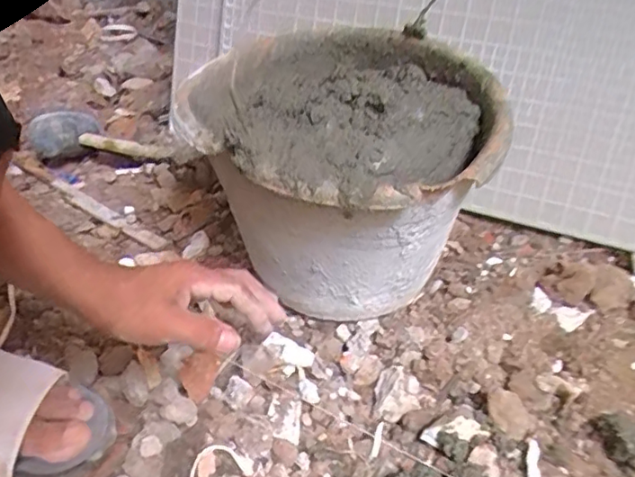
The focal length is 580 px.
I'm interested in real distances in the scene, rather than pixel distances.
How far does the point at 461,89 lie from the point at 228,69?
0.751 ft

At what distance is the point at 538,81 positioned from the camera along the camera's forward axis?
23.59 inches

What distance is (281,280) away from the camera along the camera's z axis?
0.541 m

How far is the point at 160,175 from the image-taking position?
0.756 meters

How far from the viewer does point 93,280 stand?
16.12 inches

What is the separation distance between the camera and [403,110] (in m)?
0.478

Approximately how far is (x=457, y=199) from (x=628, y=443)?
227 millimetres

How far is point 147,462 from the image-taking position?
1.590 ft

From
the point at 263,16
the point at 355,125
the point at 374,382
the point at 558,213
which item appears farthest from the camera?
the point at 263,16

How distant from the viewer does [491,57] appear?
1.958 feet

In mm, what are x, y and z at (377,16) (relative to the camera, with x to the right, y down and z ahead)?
(67, -250, 656)

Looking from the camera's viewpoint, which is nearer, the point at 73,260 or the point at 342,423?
the point at 73,260

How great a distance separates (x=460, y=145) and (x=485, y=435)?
0.774 feet

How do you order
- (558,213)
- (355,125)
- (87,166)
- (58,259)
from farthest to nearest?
(87,166)
(558,213)
(355,125)
(58,259)

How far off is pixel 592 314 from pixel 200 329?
355 millimetres

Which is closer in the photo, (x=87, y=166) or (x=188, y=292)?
(x=188, y=292)

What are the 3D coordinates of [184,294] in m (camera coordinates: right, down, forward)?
(-0.094, 0.040, 0.414)

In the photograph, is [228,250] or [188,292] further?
[228,250]

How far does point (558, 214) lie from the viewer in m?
0.629

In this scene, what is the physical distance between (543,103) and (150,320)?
442 millimetres

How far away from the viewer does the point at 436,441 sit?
1.558ft

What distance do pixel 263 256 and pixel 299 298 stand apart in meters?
0.052

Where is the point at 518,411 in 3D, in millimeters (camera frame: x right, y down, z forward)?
(162, 140, 470)
